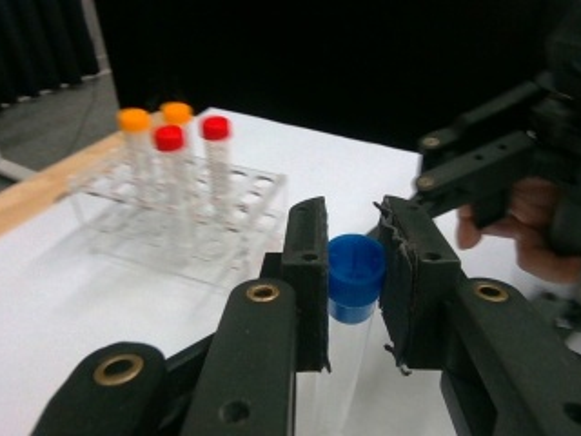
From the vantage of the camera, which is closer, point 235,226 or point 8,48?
point 235,226

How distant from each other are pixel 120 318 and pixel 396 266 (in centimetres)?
27.5

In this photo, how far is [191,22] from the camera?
122.9 cm

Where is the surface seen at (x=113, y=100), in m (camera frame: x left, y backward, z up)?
(0.964, -2.220, 0.641)

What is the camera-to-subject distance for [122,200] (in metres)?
0.308

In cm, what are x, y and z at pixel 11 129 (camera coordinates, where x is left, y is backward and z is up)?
(128.6, -190.2, 40.8)

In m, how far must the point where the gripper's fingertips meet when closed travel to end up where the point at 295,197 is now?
0.320

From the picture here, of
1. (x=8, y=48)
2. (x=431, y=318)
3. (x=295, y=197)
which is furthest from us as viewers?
(x=8, y=48)

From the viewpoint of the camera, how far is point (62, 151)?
1.763 metres

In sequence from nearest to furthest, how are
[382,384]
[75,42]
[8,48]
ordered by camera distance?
[382,384] → [8,48] → [75,42]

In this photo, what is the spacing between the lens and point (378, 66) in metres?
0.946

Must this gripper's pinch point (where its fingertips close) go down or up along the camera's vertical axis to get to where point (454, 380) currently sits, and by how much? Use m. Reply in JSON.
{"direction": "down", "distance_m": 0.022}

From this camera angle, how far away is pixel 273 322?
6.1cm

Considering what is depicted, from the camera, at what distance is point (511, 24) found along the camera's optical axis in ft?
2.484

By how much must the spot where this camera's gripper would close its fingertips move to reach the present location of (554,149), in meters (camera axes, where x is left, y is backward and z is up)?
(-0.091, -0.041, 0.036)

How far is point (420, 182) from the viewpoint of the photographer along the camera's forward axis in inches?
6.26

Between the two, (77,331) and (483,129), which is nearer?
(483,129)

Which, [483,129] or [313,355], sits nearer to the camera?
[313,355]

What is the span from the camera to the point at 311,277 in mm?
73

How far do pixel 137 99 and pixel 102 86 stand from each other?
43.57 inches

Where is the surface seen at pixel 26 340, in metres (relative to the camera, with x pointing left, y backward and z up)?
(0.184, -0.286, -0.086)

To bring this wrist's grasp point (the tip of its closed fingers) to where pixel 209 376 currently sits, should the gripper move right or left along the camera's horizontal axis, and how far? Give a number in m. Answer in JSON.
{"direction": "left", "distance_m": 0.027}

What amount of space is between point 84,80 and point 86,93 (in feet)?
0.614

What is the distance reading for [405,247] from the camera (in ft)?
0.250

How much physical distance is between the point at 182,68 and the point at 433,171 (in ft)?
4.524

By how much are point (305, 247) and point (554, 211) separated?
0.165m

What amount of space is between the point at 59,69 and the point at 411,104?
6.931 feet
